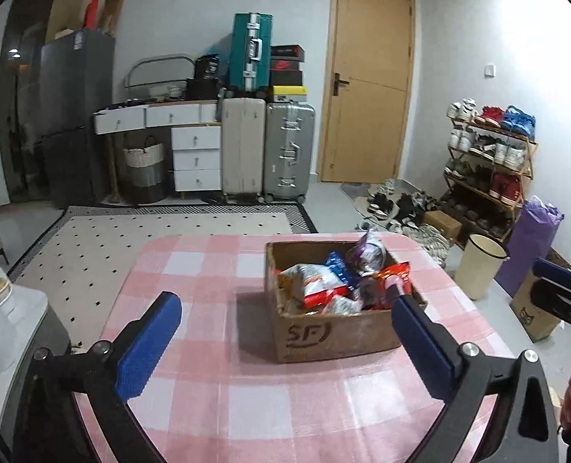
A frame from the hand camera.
[INFO] the surface at [338, 206] distance from viewpoint: 2.35 meters
[INFO] the surface at [475, 90] distance from viewpoint: 1.60 meters
[INFO] the surface at [163, 257] distance from viewpoint: 0.62 meters
[INFO] the surface at [165, 165] distance from viewpoint: 2.11 meters
[INFO] the surface at [180, 250] distance from viewpoint: 0.65 meters
